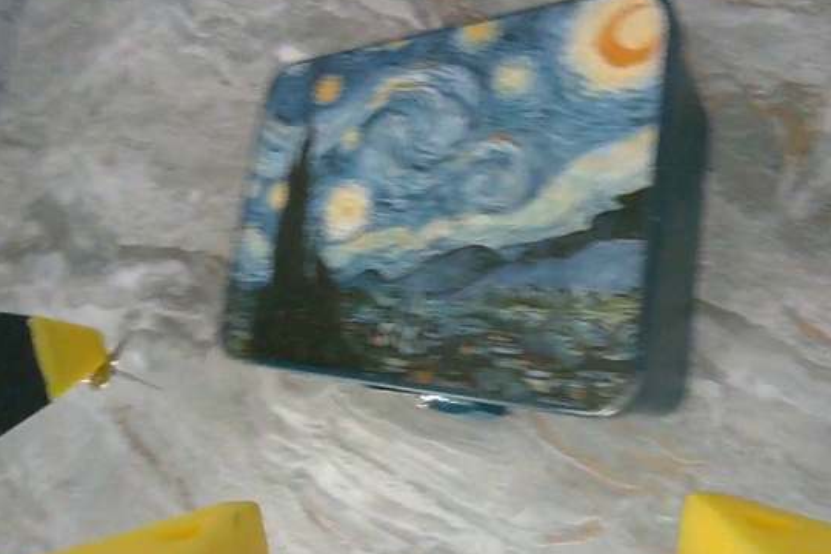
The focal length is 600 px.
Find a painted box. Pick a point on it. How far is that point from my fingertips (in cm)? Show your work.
Where the fingertips would meet: at (472, 526), depth ≈ 9.3 cm
Painted box: at (471, 210), depth ≈ 19.3 cm
Forward = object depth − fingertip depth = 19.3 − 9.3 = 10.0 cm
Right of the fingertips ≈ 0.1 cm
Down from the fingertips ≈ -6.4 cm
Distance = √(forward² + right² + down²) = √(10.0² + 0.1² + (-6.4)²) = 11.9 cm
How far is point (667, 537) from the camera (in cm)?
21.4
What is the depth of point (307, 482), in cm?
30.5
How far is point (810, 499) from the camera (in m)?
0.194
